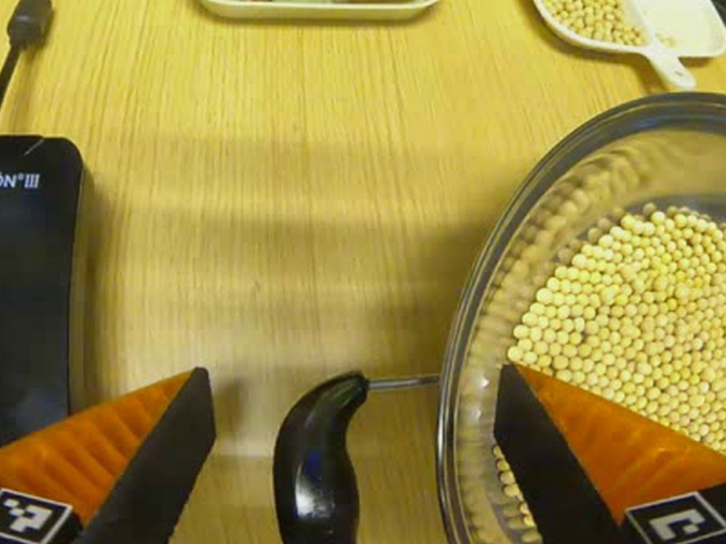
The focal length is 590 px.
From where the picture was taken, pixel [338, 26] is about 28.0 centimetres away.
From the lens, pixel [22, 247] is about 17.4 centimetres away.
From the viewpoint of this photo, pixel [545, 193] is 18.0 centimetres away.
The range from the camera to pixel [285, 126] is 25.6 centimetres.
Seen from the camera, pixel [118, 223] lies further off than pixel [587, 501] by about 13.1 centimetres.
